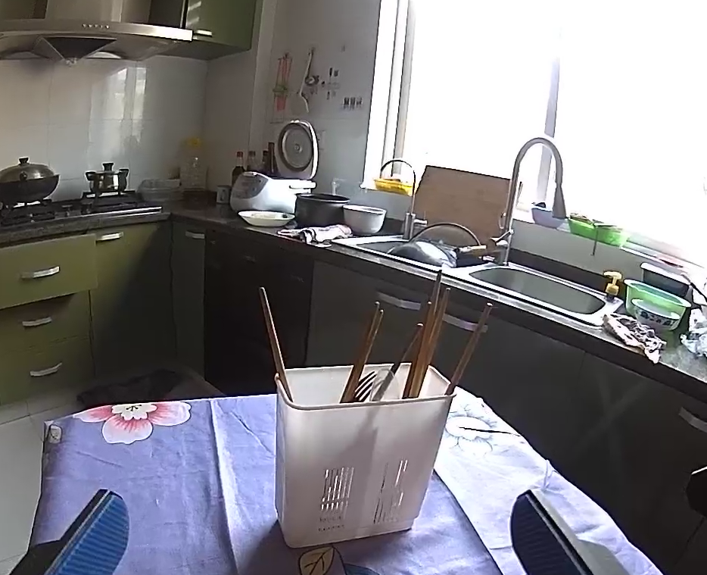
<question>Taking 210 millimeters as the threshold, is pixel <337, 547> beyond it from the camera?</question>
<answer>yes</answer>
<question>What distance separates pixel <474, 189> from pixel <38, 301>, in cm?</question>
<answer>166.8 centimeters</answer>
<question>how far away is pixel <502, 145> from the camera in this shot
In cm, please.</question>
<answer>165.4 centimeters</answer>
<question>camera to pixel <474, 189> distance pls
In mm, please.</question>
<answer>1591 millimeters</answer>
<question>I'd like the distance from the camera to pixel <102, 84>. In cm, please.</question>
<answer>196.0 centimeters</answer>
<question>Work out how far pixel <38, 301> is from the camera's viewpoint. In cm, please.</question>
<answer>149.8 centimeters</answer>
